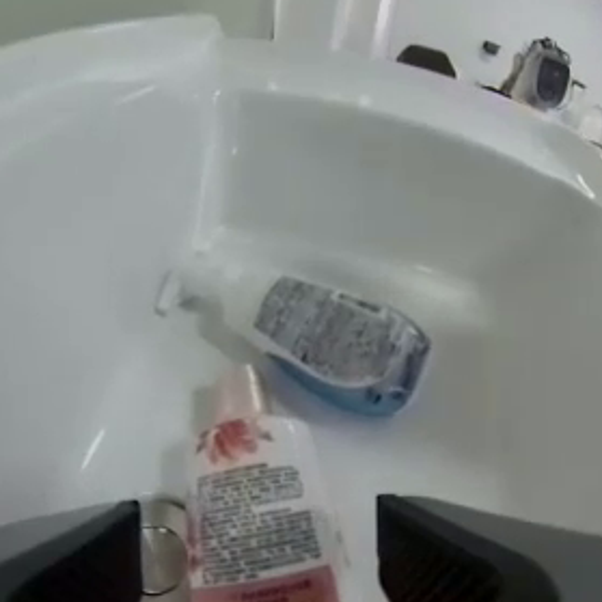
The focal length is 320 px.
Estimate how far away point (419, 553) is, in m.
0.063
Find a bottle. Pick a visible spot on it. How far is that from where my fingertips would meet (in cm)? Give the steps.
Where the fingertips would meet: pixel (282, 494), depth ≈ 11.0 cm
Bottle: pixel (352, 350), depth ≈ 16.3 cm
Forward = object depth − fingertip depth = 16.3 − 11.0 = 5.3 cm
Right of the fingertips ≈ 4.0 cm
Down from the fingertips ≈ -5.1 cm
Straight-line distance = √(forward² + right² + down²) = √(5.3² + 4.0² + (-5.1)²) = 8.4 cm
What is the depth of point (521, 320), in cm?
22.5
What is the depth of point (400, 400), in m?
0.156
